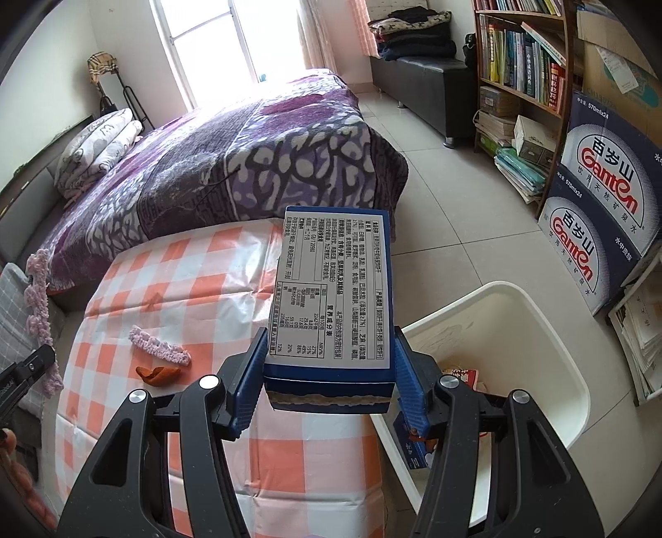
Tell me the depth offset from the spot at pixel <337, 367> to the spot at pixel <158, 266>. (Unit: centimeters) Roughly is fine. 30 centimeters
Give me the depth of the spot at pixel <266, 472>. (Unit: centimeters) Roughly is fine. 18 centimeters
How far into the scene is the spot at pixel <324, 50>, counting from the camera? (Unit: centimeters) Roughly is fine. 154 centimeters
Could you figure out which of the spot at pixel <417, 413> and the spot at pixel <311, 180> is farther away? the spot at pixel <311, 180>
